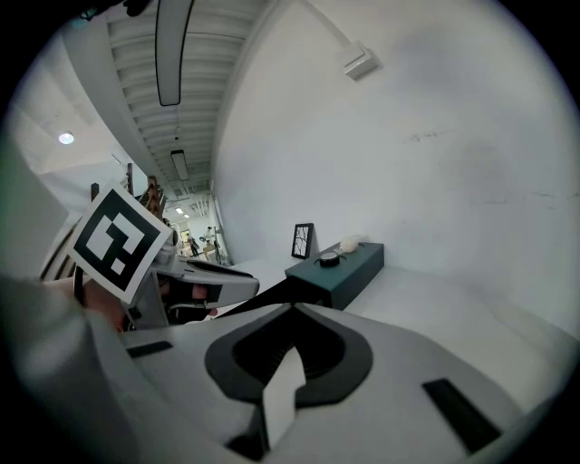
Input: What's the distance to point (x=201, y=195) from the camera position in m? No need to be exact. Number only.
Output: 3.1
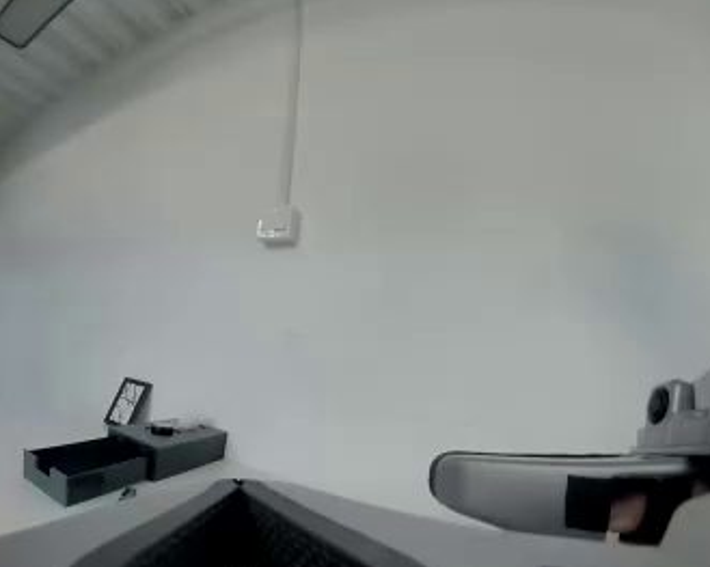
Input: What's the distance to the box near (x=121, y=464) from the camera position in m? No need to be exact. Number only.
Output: 0.4
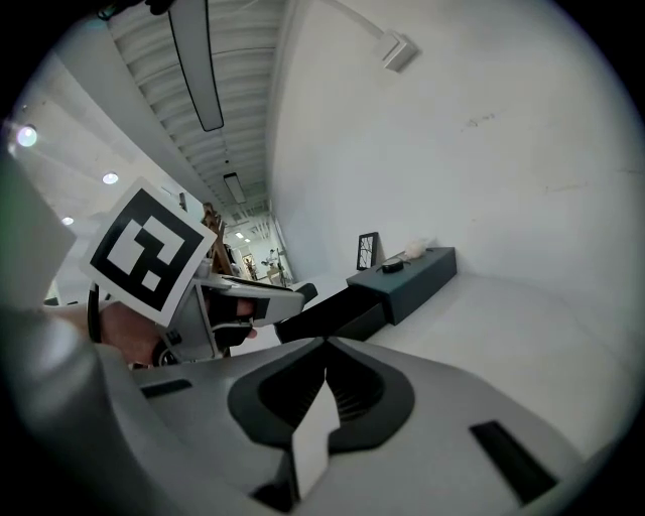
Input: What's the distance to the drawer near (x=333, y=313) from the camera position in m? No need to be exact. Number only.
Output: 0.3
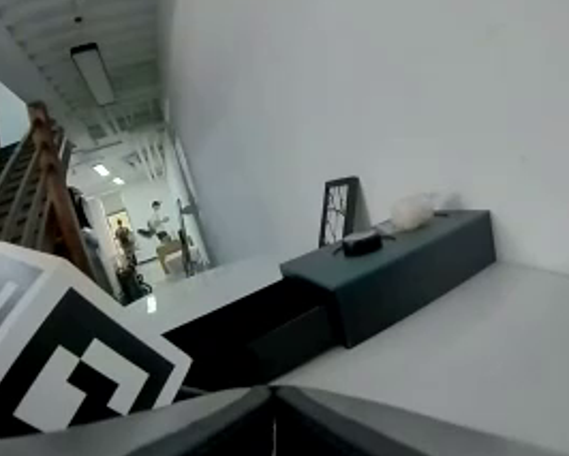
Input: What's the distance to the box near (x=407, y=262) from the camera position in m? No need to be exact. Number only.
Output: 0.3
